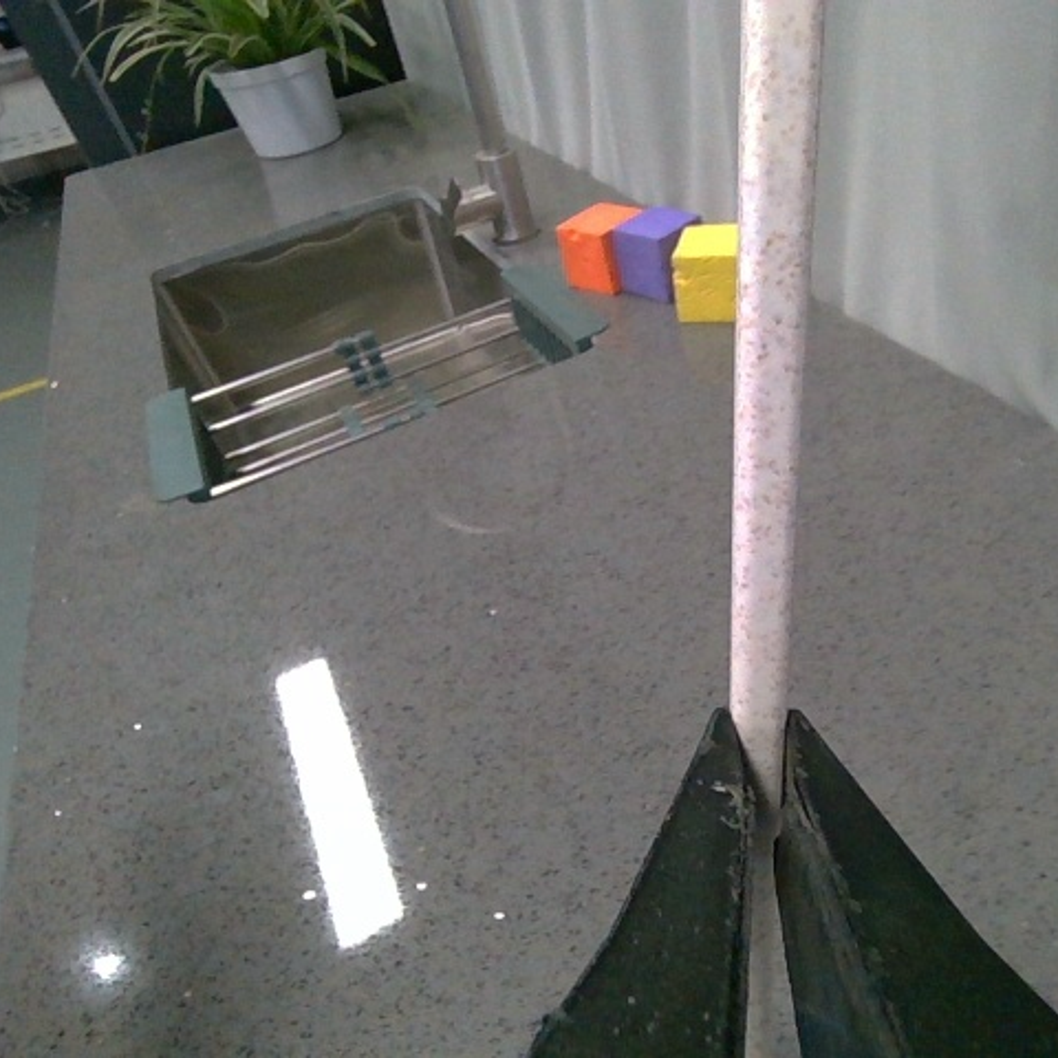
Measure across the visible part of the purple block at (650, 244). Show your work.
Physical size: about 7.8 cm
Opposite edges: (637, 292), (661, 207)
Apparent size = sqrt((661 - 637)^2 + (292 - 207)^2) = 88 px
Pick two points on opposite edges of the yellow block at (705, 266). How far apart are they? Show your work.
Physical size: about 7.9 cm
Opposite edges: (705, 225), (705, 320)
Apparent size = 320 - 225 = 95 px
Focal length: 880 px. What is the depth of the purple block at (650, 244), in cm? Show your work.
Distance from the camera = focal length * physical size / apparent size = 880 * 7.8 / 88 = 78.0 cm
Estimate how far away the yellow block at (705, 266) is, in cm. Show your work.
Distance from the camera = focal length * physical size / apparent size = 880 * 7.9 / 95 = 73.2 cm
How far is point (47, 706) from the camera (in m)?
0.518
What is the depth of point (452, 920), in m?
0.372
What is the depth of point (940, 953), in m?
0.064
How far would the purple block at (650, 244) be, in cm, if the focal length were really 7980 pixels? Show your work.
Distance from the camera = focal length * physical size / apparent size = 7980 * 7.8 / 88 = 707.3 cm
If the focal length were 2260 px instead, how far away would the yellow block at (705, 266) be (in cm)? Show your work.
Distance from the camera = focal length * physical size / apparent size = 2260 * 7.9 / 95 = 187.9 cm
